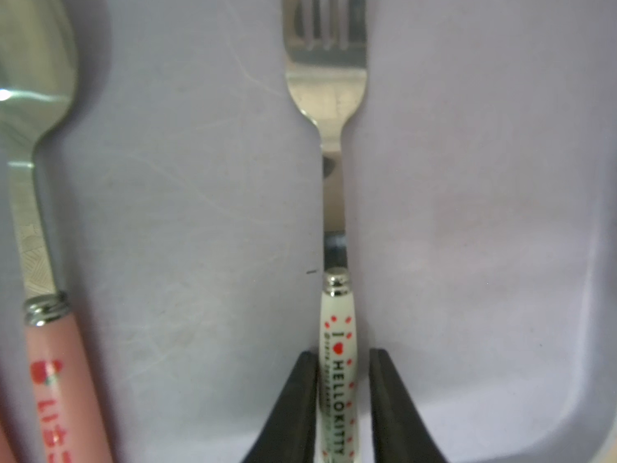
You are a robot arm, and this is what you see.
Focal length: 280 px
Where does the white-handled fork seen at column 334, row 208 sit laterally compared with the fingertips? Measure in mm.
3 millimeters left
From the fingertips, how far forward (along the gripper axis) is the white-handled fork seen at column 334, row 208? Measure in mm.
12 millimeters
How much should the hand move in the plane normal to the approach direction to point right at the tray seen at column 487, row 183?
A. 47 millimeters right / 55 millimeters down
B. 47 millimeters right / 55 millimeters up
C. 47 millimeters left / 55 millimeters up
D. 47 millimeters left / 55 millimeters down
B
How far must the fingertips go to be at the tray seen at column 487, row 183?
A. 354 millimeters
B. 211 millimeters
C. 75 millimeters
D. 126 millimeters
C
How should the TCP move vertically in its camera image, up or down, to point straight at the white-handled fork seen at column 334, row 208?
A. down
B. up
B
